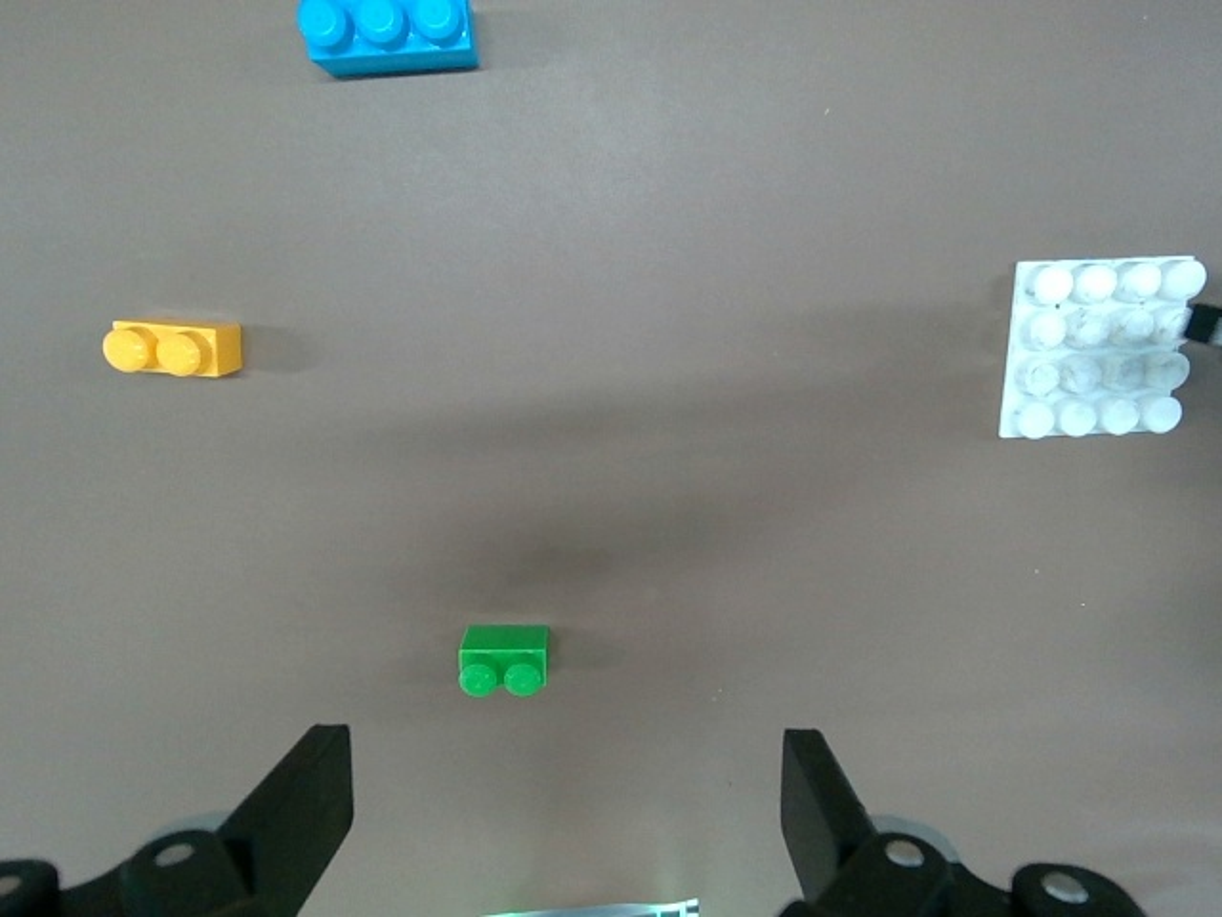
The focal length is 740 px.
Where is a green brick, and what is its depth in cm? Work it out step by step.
Location: (499, 654)
Endpoints: (459, 661), (547, 661)
Size in pixels = 547 - 459 = 88 px
Actual size ≈ 6.4 cm
Depth = focal length * actual size / size in pixels = 740 * 6.4 / 88 = 53.8 cm
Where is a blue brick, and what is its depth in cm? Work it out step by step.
Location: (354, 37)
Endpoints: (306, 39), (474, 39)
Size in pixels = 474 - 306 = 168 px
Actual size ≈ 9.3 cm
Depth = focal length * actual size / size in pixels = 740 * 9.3 / 168 = 41.0 cm
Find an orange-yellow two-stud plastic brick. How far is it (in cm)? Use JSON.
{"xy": [201, 348], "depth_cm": 46.2}
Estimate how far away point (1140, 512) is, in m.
0.58
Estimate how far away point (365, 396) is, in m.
0.52
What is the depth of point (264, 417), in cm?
51.8
